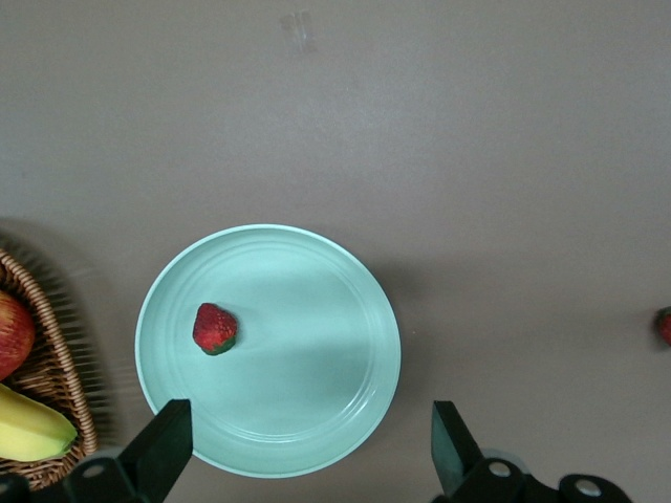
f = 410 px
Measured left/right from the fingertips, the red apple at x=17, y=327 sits 215 mm left.
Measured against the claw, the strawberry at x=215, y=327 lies left.
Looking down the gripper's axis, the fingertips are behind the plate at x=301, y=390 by 158 mm.
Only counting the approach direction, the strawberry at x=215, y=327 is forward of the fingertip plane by 131 mm.
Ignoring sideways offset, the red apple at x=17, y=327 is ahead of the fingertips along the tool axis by 118 mm.
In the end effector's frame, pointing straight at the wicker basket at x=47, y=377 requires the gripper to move down.
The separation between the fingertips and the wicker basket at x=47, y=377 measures 278 mm.
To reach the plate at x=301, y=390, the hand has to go left.
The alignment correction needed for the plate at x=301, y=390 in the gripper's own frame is 20 mm left and 60 mm down.
